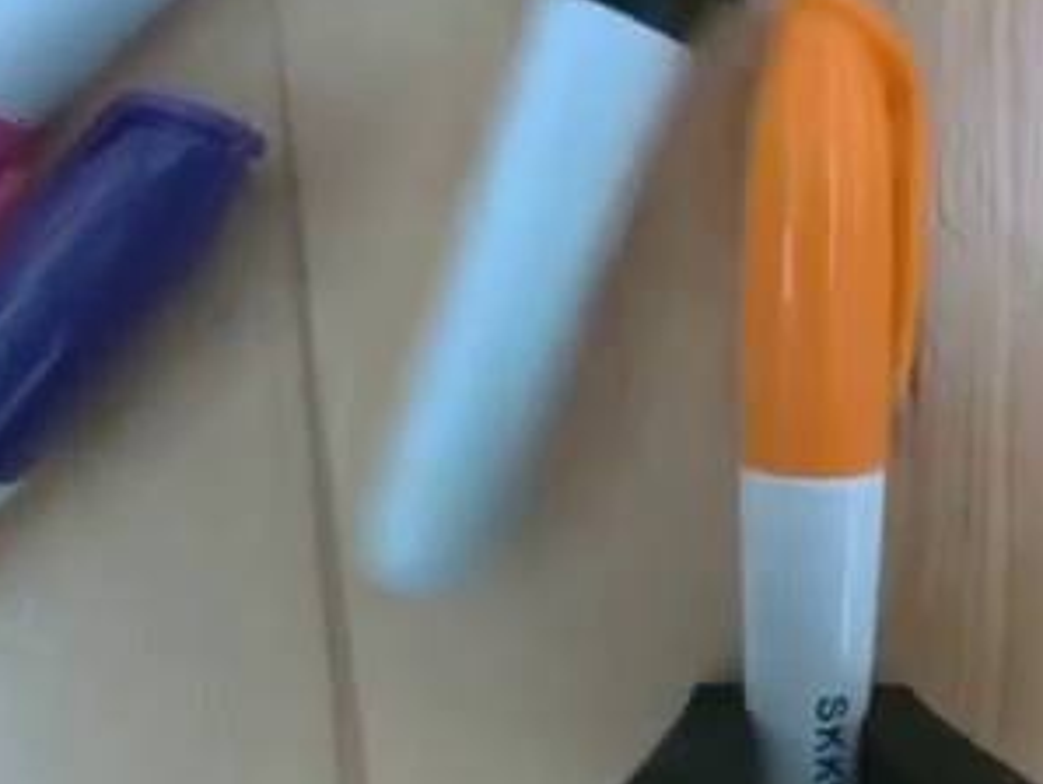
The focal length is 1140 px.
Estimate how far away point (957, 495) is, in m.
0.091
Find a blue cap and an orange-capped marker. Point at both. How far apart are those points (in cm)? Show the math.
Blue cap: at (110, 236), depth ≈ 8.1 cm
Orange-capped marker: at (841, 141), depth ≈ 7.8 cm
Difference across the image ≈ 5.2 cm
Depth difference = 8.1 − 7.8 = 0.3 cm
Total distance = √(difference across the image² + depth difference²) = √(5.2² + 0.3²) = 5.2 cm
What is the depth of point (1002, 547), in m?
0.092
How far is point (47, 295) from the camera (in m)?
0.081
